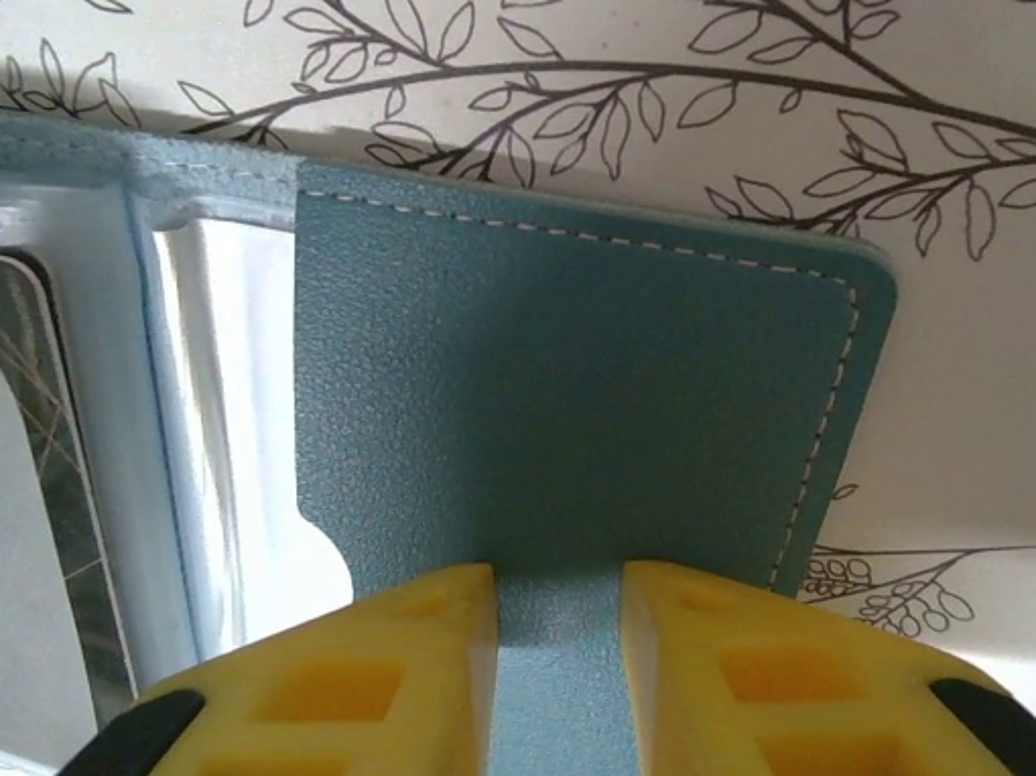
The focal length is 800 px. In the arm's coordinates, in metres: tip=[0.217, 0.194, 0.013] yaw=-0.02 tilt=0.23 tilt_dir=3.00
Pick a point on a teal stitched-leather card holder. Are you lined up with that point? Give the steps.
Teal stitched-leather card holder: pixel (553, 391)
Going straight down, the gripper lands at: (562, 596)
Offset right in the picture: about -0.002 m
Offset up in the picture: about 0.028 m
Picture right, in the arm's axes = (cos(yaw), sin(yaw)) = (cos(-0.02), sin(-0.02)) = (1.000, -0.020)
Picture up, in the arm's axes = (-sin(yaw), cos(yaw)) = (0.020, 1.000)
Move = offset right * picture right + offset up * picture up = -0.002 * (1.000, -0.020) + 0.028 * (0.020, 1.000) = (-0.001, 0.028) m
Goal = tip + move = (0.217, 0.194) + (-0.001, 0.028) = (0.216, 0.222) m
Distance to move = sqrt((-0.001)^2 + 0.028^2) = 0.028 m
Lined up (within 0.02 m)? 0.028 >= 0.02, so no
